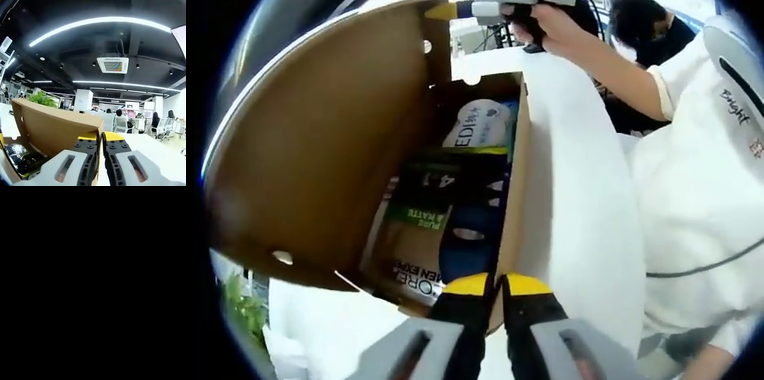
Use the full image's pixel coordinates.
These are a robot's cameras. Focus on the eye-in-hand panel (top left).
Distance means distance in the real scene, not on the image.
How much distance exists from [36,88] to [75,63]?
441.1 centimetres

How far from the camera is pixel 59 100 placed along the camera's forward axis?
5.14 metres

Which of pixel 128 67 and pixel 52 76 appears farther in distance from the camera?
pixel 52 76

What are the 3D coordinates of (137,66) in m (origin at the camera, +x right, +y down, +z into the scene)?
(1.496, -0.931, 2.376)

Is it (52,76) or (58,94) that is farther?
(58,94)

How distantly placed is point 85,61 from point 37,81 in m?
4.13

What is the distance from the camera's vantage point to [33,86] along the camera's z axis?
5201 millimetres

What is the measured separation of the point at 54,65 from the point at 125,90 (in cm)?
417.4

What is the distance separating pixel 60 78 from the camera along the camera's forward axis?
4328mm

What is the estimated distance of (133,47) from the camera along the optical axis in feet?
6.18

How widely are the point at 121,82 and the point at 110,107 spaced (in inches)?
75.78

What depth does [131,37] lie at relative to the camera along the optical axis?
5.161 ft

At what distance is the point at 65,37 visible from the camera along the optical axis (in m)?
1.85

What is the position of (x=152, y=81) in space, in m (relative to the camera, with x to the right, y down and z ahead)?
(2.969, -0.594, 3.275)

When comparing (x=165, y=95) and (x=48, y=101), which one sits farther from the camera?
(x=165, y=95)

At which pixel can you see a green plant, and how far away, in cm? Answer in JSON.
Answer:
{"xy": [43, 100], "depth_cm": 66.7}

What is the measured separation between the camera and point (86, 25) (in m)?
1.47

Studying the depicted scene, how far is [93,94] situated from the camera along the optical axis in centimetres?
570.3
